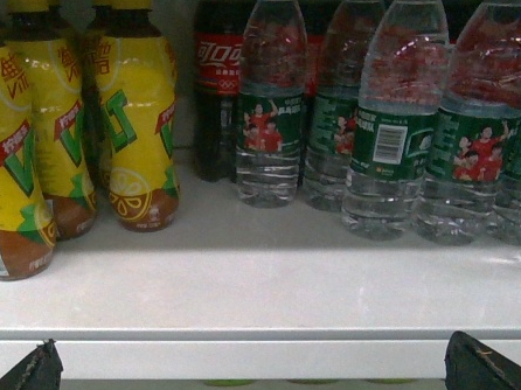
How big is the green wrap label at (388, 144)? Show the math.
True size ≈ 5.9 cm
Endpoints: (354, 141), (428, 149)
Apparent size = √((428 − 354)² + (149 − 141)²) = 74 px
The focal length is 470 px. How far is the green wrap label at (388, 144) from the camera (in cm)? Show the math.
Distance from the camera = focal length × true size / apparent size = 470 × 5.9 / 74 = 37.5 cm
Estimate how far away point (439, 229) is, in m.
0.422
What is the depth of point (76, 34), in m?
0.380
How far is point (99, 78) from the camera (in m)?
0.369
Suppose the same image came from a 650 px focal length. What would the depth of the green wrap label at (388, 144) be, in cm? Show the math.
Distance from the camera = focal length × true size / apparent size = 650 × 5.9 / 74 = 51.8 cm
